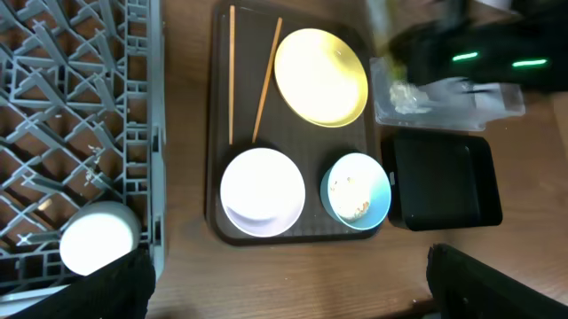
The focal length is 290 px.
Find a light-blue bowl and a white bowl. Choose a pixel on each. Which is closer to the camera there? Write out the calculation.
Light-blue bowl: at (356, 165), depth ≈ 48.7 cm
White bowl: at (263, 189), depth ≈ 43.1 cm
Depths: 43.1 < 48.7
Closer: white bowl
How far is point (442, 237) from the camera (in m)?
0.564
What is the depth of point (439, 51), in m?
0.315
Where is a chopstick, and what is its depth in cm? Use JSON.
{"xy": [279, 23], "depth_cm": 50.9}
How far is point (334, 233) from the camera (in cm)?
47.2
